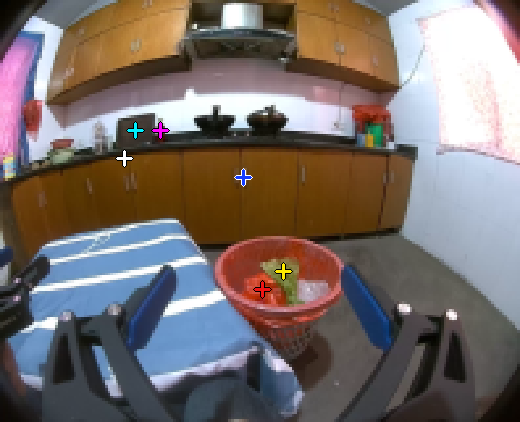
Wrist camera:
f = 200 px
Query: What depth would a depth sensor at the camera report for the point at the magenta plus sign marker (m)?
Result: Around 1.48 metres.
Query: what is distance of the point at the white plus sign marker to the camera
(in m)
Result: Around 1.08 metres.
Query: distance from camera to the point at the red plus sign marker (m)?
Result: Around 0.41 metres.
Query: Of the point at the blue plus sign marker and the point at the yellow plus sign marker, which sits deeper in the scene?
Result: The point at the blue plus sign marker.
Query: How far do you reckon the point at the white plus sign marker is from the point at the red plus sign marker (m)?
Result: Around 1.24 metres.
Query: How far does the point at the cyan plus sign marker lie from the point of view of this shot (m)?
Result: Around 1.46 metres.
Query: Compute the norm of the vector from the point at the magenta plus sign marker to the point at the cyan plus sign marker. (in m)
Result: Around 0.27 metres.
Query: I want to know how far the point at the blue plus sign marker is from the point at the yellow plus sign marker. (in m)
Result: Around 0.91 metres.
